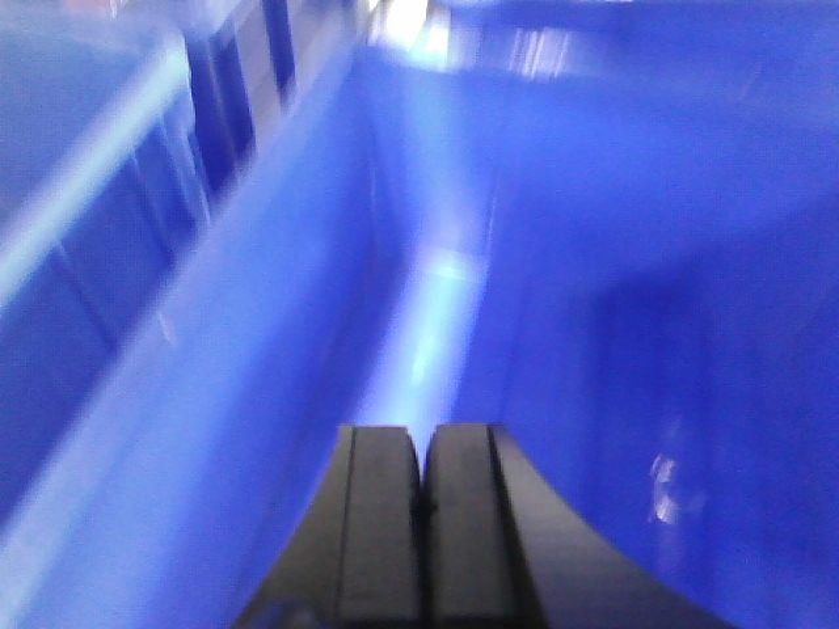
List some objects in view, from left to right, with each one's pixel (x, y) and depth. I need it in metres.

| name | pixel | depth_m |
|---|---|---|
| blue plastic bin | [101, 194] | 0.318 |
| blue plastic bin | [636, 279] | 0.471 |

